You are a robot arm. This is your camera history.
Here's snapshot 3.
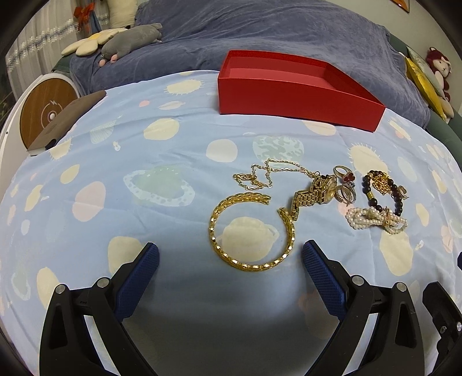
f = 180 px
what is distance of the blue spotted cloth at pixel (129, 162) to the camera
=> Depth: 6.4 inches.
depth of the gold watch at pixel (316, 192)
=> Its depth is about 5.2 inches.
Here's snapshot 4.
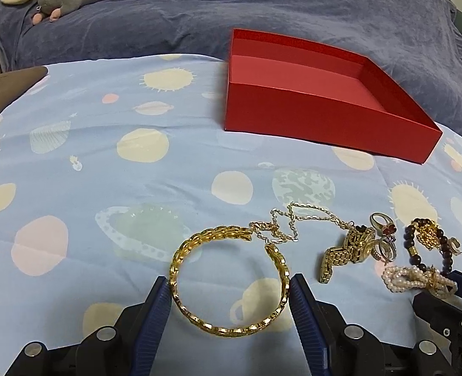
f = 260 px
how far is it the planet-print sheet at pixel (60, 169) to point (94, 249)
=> About 3.5 inches apart.
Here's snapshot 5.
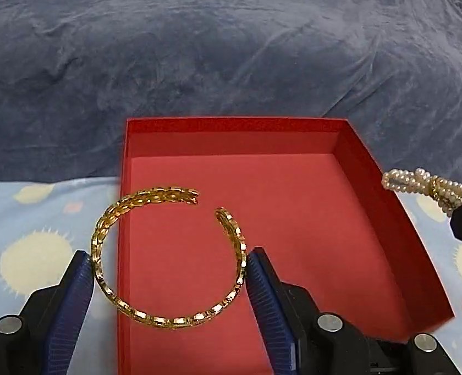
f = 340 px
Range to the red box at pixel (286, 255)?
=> 11.3 inches, roughly.
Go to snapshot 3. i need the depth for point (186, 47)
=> Point (186, 47) sits about 24.1 inches away.
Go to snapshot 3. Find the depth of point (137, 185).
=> Close to 5.6 inches.
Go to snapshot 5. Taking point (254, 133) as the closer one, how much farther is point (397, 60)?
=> Around 15.0 inches, I think.
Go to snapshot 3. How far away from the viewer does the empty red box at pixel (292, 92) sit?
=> I'd estimate 7.0 inches.
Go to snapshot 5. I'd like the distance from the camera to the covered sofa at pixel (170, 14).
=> The camera is 25.4 inches from the covered sofa at pixel (170, 14).
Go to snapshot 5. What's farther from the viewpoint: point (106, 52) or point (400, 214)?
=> Point (106, 52) is further.
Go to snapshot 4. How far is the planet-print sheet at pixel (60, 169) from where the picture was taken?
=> Roughly 7.3 inches from the viewpoint.
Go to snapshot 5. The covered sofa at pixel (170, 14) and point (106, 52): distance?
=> It's about 6.4 inches.
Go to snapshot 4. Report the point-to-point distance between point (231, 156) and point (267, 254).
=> Somewhere around 3.6 inches.
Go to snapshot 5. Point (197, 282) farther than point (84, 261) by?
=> About 5.9 inches further away.
